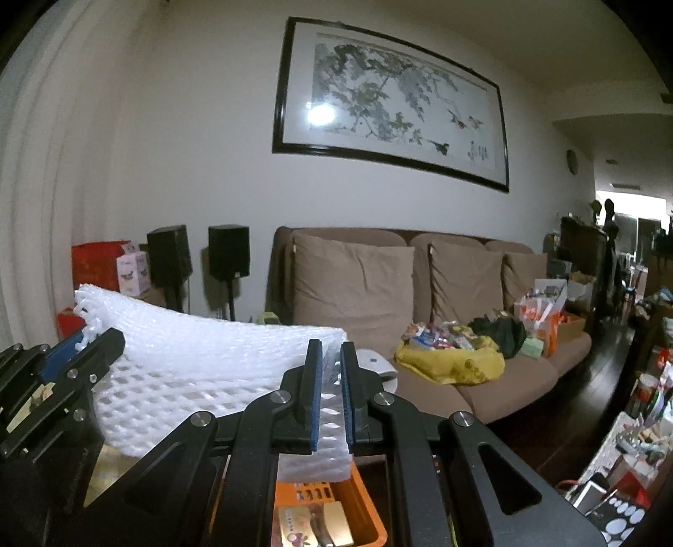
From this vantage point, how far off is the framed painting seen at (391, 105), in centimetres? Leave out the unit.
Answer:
123.6
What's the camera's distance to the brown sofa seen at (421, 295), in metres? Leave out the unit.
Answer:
1.196
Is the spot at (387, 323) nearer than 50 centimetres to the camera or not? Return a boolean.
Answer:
false
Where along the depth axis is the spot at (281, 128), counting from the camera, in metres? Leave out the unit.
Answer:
1.129
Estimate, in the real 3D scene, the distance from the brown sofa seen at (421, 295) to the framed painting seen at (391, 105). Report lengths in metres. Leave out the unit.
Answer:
1.090
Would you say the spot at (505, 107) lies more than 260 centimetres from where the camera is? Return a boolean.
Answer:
false
